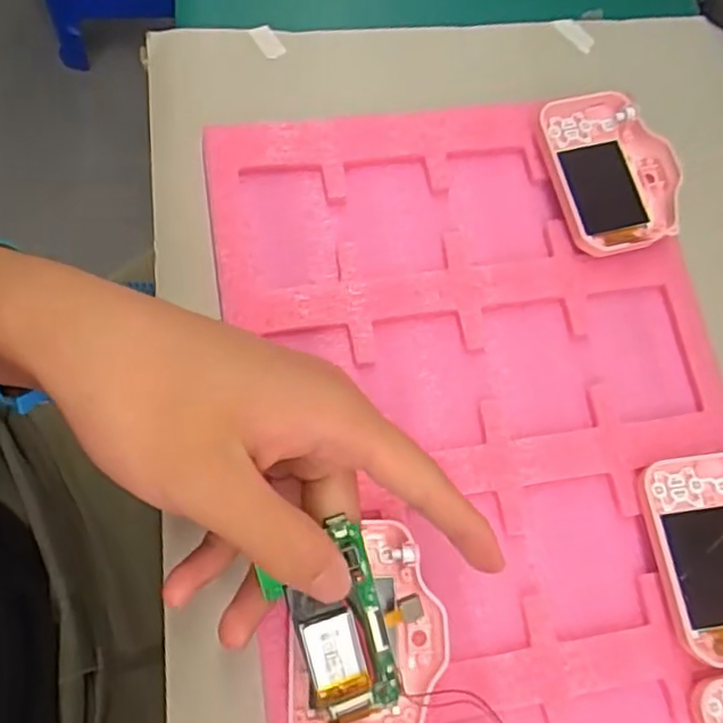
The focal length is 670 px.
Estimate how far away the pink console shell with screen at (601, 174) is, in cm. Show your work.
Edge pixels: (586, 94), (638, 249)
Actual size ≈ 8.2 cm
Apparent size = sqrt((638 - 586)^2 + (249 - 94)^2) = 163 px
Distance = focal length * actual size / apparent size = 670 * 8.2 / 163 = 33.7 cm
